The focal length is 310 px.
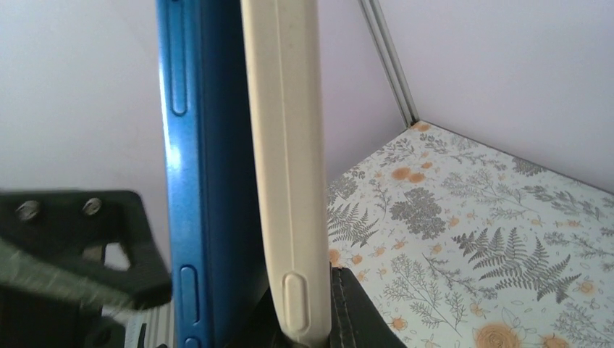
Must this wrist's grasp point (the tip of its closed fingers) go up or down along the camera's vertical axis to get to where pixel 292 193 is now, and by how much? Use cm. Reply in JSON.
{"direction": "up", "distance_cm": 3.1}

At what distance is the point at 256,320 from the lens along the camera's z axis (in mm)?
63

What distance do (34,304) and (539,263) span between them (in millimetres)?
507

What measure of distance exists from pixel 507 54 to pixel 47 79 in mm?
762

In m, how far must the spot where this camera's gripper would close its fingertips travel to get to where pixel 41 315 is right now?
0.134

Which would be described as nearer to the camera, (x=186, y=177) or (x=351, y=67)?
(x=186, y=177)

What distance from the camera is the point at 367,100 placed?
77.5 centimetres

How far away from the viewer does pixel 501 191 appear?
51.3cm

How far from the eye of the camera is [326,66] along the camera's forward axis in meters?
0.705

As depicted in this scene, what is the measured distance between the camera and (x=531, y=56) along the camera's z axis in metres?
0.422

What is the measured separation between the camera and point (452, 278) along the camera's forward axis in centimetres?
44.4

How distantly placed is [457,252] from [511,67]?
0.289 m

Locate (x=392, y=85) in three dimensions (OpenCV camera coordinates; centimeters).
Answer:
(20.9, -22.9, 77.6)

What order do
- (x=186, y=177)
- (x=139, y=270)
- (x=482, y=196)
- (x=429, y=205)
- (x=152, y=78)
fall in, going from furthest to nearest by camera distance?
(x=152, y=78) > (x=429, y=205) > (x=482, y=196) > (x=139, y=270) > (x=186, y=177)

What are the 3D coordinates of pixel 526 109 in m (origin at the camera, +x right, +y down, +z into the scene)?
(0.341, -0.106, 0.481)

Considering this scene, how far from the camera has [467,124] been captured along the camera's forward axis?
645 millimetres

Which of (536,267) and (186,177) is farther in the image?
(536,267)

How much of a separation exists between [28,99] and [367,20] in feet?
2.231

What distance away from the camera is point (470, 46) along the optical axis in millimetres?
505

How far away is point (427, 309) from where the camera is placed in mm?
428

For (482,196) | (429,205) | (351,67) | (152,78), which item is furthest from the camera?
(351,67)

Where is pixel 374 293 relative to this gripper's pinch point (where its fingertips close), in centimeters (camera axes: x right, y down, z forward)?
(10.2, 14.9, 39.2)

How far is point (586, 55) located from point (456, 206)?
10.61 inches

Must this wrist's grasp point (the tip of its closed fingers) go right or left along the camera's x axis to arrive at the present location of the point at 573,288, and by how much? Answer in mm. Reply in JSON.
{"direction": "right", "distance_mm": 314}

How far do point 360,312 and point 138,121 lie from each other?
0.676m

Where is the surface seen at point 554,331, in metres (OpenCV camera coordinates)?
(0.276, 0.174, 0.346)
